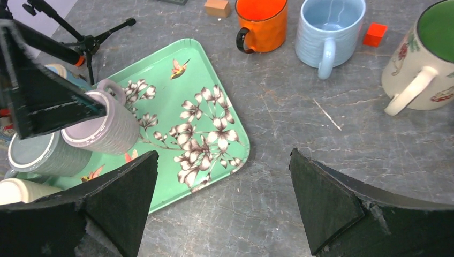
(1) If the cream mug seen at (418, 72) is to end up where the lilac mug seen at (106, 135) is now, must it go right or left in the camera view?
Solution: left
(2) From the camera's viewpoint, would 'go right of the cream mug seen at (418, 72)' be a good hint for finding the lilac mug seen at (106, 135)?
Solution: no
